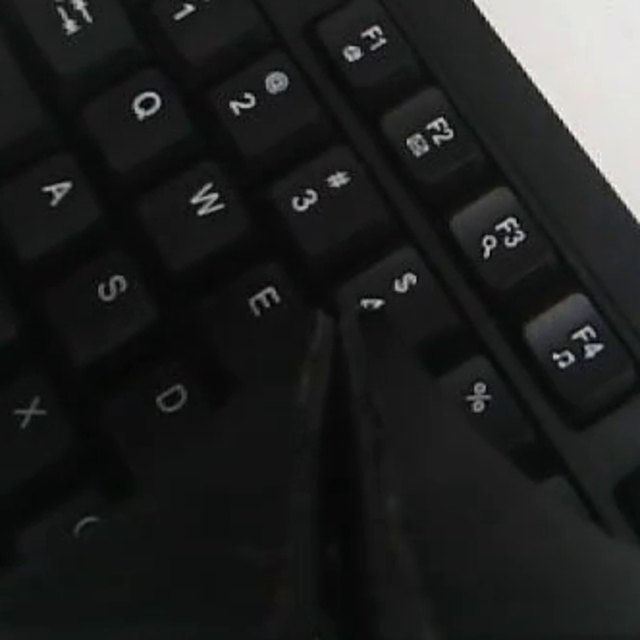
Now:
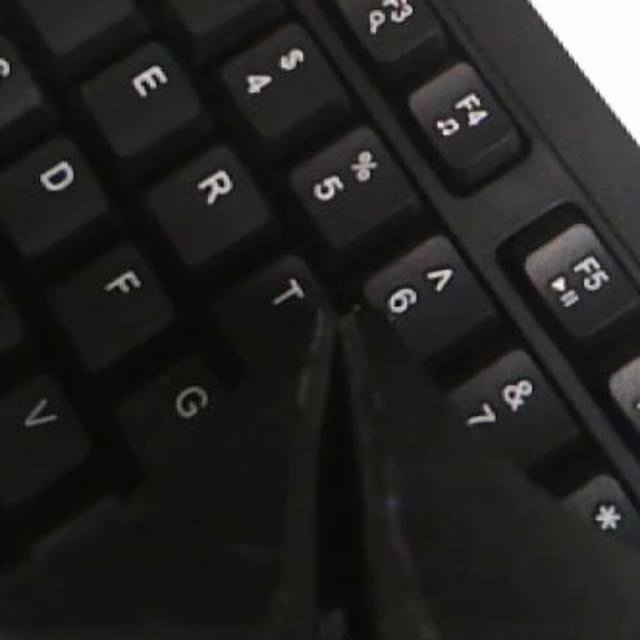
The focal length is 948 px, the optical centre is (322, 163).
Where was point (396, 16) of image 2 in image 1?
[509, 242]
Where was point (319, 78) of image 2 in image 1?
[432, 303]
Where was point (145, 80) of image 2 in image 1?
[260, 299]
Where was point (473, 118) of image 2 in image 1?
[589, 350]
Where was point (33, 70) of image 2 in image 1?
[149, 284]
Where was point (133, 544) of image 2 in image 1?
on the gripper
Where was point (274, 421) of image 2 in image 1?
on the gripper
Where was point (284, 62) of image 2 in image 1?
[398, 286]
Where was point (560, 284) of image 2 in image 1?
out of view
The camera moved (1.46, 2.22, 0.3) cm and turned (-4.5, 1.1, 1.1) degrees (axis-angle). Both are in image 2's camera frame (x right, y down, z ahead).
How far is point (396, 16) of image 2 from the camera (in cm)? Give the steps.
Same point in image 1: (509, 242)
Lens distortion: small
Without the rotation = (509, 242) rotated by (4.5, -1.1, -1.1) degrees = (490, 164)
Disparity in y = 164 - 16 = 148 px
Pixels from centre = 164 - 163 = 1 px
Depth = (focal length * move down - pixels from centre * move ahead) / disparity = (948 * 2.22 - 1 * 0.3) / 148 = (2104.56 - 0.3) / 148 = 2104.26 / 148 = 14.2 cm
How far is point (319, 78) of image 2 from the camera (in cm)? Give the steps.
Same point in image 1: (432, 303)
Lens distortion: small
Without the rotation = (432, 303) rotated by (4.5, -1.1, -1.1) degrees = (415, 225)
Disparity in y = 225 - 78 = 147 px
Pixels from centre = 225 - 163 = 62 px
Depth = (focal length * move down - pixels from centre * move ahead) / disparity = (948 * 2.22 - 62 * 0.3) / 147 = (2104.56 - 18.6) / 147 = 2085.96 / 147 = 14.2 cm
